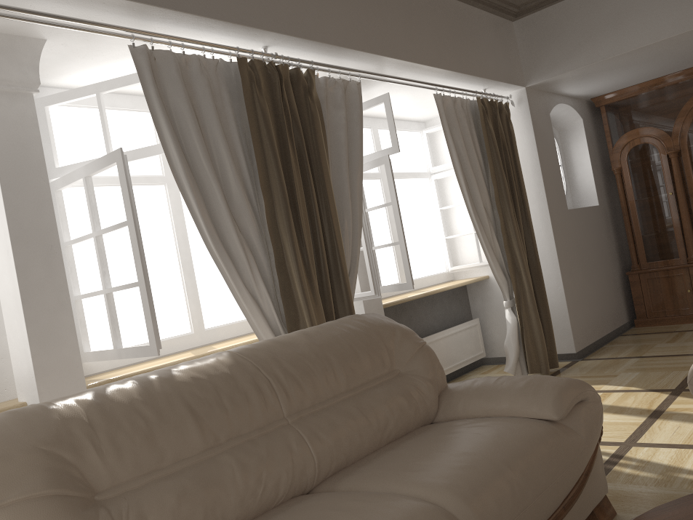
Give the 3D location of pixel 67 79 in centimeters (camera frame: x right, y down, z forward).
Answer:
(-142, -91, 327)

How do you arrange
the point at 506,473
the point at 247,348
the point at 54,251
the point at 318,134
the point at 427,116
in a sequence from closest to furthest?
1. the point at 506,473
2. the point at 247,348
3. the point at 54,251
4. the point at 318,134
5. the point at 427,116

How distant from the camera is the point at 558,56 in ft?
16.9

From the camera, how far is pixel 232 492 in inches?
68.7

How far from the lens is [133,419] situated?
1726 mm

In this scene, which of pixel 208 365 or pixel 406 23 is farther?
pixel 406 23

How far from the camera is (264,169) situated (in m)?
3.13

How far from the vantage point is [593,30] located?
496 centimetres

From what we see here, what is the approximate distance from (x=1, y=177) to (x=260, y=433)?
1.57 m

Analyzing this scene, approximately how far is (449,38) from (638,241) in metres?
3.09

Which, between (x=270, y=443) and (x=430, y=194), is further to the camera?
(x=430, y=194)

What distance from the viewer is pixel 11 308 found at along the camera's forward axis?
2.66 metres

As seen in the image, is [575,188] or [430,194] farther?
[575,188]

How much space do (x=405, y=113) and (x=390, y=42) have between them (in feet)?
5.27

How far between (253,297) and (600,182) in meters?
4.56

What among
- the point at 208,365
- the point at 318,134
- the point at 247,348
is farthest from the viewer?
the point at 318,134

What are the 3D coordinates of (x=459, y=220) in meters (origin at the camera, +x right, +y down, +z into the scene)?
(1.03, -0.37, 5.89)

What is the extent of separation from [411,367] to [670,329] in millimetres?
4337

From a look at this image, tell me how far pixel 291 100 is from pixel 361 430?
1863 millimetres

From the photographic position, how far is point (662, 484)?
8.63ft

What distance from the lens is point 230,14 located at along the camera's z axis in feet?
9.69

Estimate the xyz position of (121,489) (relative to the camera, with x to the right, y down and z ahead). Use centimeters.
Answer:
(-56, 57, 161)

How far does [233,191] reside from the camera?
3.05 m
